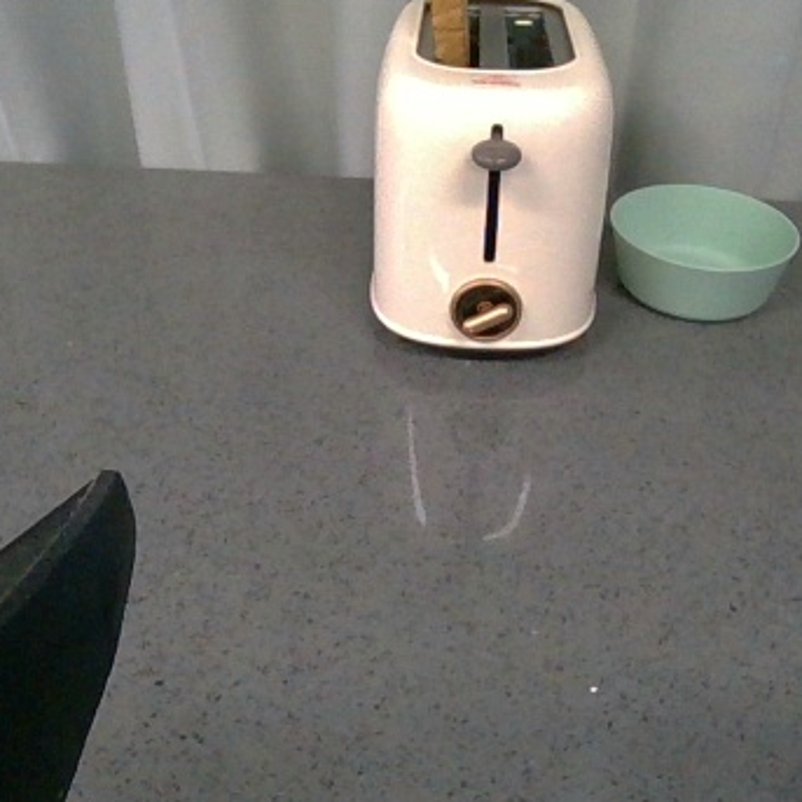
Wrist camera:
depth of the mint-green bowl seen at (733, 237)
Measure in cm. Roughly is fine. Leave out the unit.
65
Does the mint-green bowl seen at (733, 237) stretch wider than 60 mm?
Yes.
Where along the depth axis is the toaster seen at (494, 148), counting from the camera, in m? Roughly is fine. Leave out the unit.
0.46
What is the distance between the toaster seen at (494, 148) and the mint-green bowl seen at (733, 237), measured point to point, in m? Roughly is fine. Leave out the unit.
0.27
